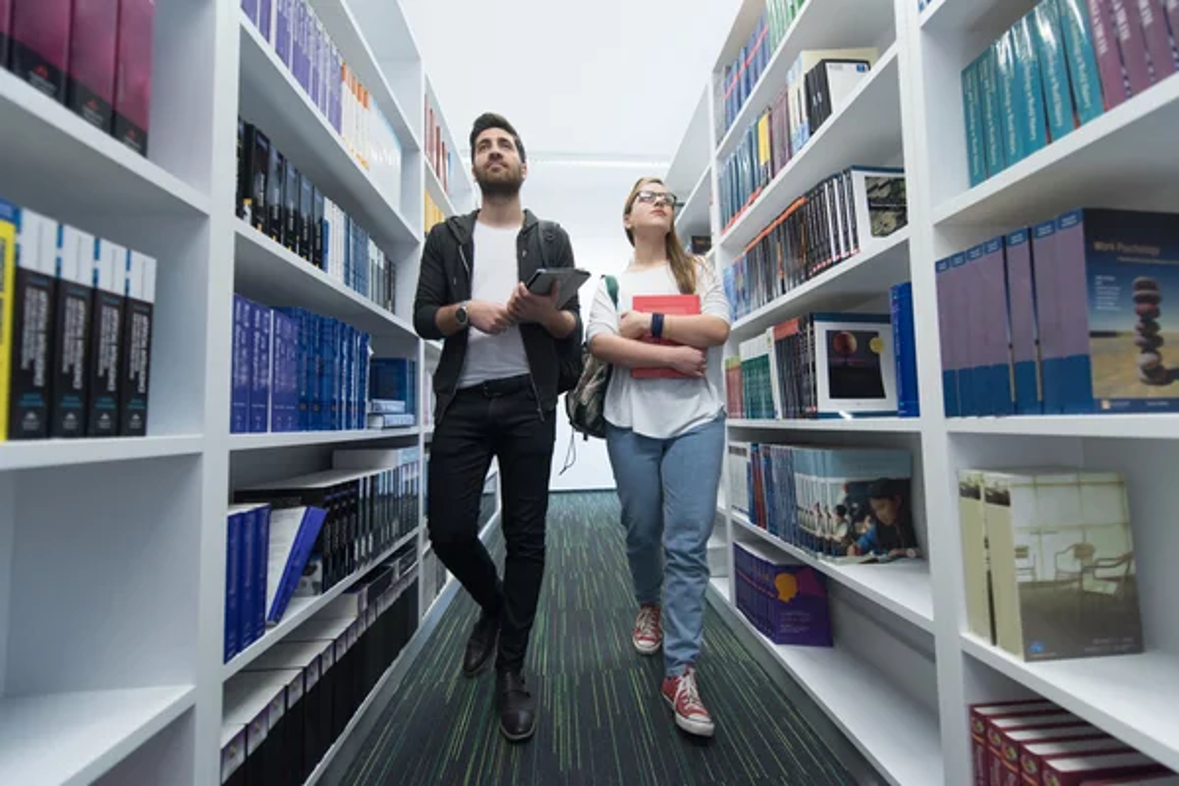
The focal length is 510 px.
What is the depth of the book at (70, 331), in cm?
57.1
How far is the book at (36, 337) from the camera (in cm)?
52.6
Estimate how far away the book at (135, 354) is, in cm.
66.4
